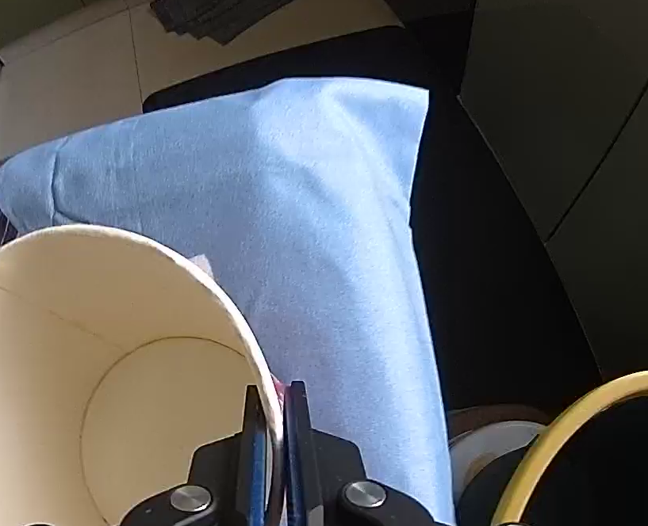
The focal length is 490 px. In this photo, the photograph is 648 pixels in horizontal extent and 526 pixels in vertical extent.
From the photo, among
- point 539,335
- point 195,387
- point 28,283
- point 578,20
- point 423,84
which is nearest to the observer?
point 28,283

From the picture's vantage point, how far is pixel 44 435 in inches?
6.12

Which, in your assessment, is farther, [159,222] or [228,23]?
[228,23]

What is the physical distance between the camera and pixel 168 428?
0.545 feet

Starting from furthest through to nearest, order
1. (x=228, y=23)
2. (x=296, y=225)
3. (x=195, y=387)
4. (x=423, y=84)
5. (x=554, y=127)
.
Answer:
(x=228, y=23), (x=423, y=84), (x=554, y=127), (x=296, y=225), (x=195, y=387)

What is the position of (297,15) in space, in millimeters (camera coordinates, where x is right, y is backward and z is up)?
(-62, -1315, 730)

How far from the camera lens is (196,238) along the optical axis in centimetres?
24.4

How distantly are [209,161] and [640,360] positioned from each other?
732 millimetres

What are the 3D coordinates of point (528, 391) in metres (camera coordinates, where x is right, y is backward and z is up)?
(0.376, -0.816, -0.227)

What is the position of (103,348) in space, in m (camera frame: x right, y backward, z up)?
(-0.083, -0.170, -0.032)

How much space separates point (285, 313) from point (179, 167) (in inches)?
3.91

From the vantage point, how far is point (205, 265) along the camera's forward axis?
9.43 inches

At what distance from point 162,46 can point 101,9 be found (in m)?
0.347

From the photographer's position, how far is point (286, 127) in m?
0.259

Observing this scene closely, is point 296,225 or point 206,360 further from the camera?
point 296,225

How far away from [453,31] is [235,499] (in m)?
1.077

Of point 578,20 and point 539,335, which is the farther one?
point 539,335

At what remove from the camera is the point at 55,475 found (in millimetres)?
154

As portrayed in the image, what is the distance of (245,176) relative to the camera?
250mm

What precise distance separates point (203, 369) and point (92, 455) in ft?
0.201

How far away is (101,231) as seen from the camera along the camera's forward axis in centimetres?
12.7

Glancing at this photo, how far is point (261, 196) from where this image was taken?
0.247 m

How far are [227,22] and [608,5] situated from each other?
3.735 feet
